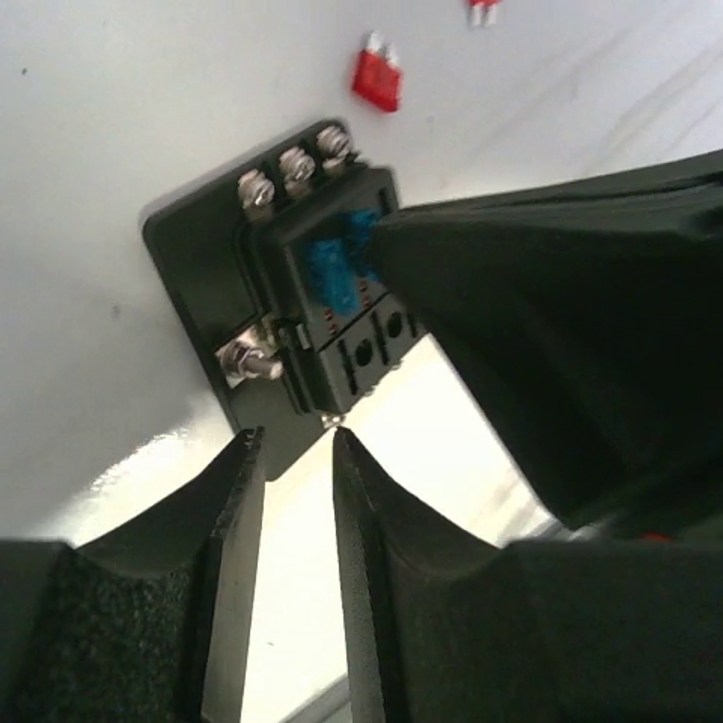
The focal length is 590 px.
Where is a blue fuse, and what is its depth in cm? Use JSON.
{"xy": [330, 270], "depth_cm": 14.8}
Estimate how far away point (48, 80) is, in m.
0.12
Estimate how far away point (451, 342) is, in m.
0.14
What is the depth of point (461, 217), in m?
0.12
